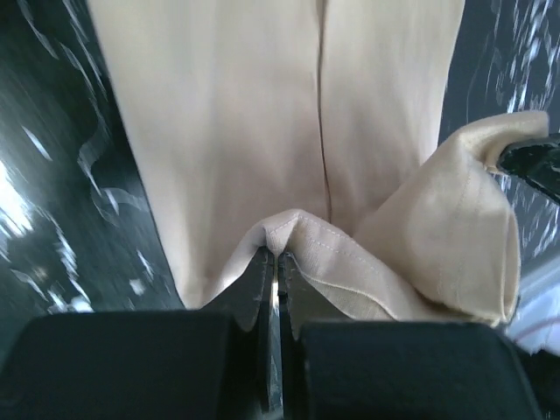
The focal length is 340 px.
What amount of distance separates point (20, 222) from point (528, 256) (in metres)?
0.57

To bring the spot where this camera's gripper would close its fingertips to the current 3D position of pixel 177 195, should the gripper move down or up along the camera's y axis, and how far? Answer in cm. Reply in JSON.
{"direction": "up", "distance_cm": 2.9}

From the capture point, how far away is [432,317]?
175 mm

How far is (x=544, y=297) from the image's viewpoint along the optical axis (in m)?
0.59

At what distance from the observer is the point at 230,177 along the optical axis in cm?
20.0

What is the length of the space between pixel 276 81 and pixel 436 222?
0.369 ft

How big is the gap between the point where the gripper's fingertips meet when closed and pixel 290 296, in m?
0.06

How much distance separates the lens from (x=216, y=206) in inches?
7.99

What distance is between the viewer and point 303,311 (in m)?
0.08

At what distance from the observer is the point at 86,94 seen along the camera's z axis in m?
0.15

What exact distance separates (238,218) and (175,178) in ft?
0.15

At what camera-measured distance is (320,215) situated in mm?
241

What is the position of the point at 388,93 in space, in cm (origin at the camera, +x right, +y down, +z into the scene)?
(7.2, -8.1, 22.9)

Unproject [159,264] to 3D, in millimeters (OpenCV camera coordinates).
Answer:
(-74, 31, 206)

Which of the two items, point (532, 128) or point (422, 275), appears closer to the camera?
point (532, 128)

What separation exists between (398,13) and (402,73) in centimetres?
3.7

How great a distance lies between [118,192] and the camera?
177 millimetres

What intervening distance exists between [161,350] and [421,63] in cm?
25.8

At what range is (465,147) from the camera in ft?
0.50

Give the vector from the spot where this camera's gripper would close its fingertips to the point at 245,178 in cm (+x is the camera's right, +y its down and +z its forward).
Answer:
(-2.0, -4.0, 5.5)

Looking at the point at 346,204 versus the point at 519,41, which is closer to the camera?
the point at 346,204

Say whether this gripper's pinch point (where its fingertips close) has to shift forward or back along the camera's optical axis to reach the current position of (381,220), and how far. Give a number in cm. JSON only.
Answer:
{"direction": "forward", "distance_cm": 4.2}

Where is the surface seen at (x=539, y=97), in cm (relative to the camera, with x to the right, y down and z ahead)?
(25.1, -11.3, 32.9)

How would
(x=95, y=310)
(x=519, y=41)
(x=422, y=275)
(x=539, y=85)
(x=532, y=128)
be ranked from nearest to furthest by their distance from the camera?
(x=532, y=128)
(x=422, y=275)
(x=95, y=310)
(x=519, y=41)
(x=539, y=85)

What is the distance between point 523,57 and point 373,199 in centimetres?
19.1

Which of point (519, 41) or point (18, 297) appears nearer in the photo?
point (18, 297)

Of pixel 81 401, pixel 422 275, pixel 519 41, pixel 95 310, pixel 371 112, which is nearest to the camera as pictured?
pixel 81 401
